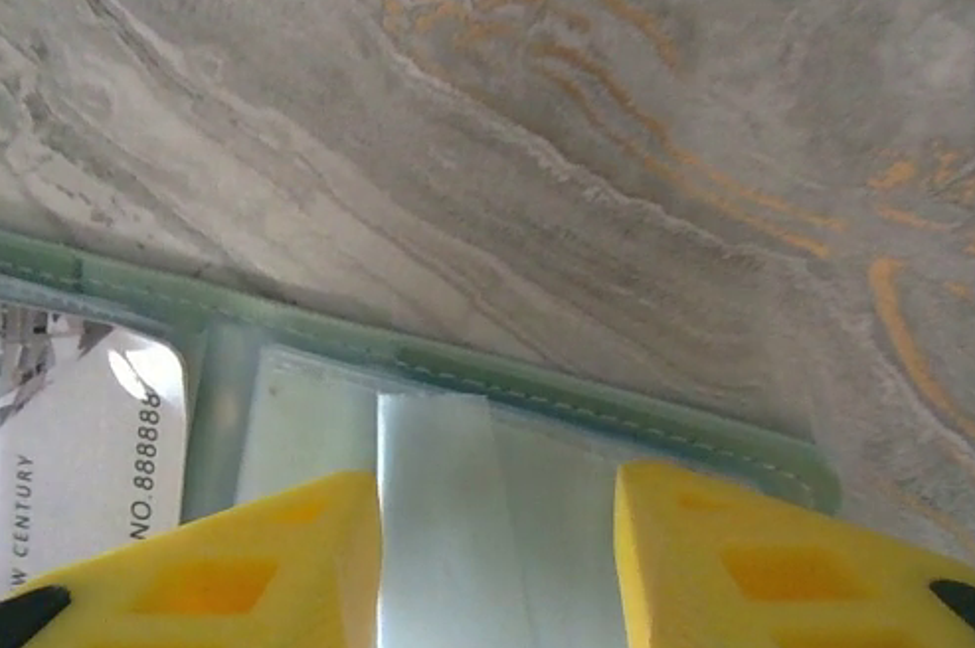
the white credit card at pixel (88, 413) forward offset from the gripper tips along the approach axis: 1.2 centimeters
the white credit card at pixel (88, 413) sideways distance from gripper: Left 5.4 centimeters
